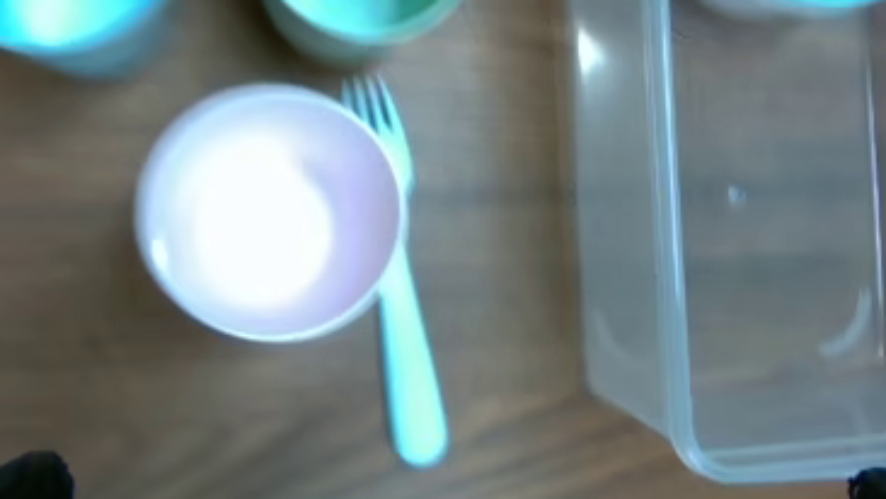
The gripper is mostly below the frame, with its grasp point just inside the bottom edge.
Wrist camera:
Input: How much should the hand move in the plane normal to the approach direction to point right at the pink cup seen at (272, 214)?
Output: left: 7.4 cm, down: 6.5 cm
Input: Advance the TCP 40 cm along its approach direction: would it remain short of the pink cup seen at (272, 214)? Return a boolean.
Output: false
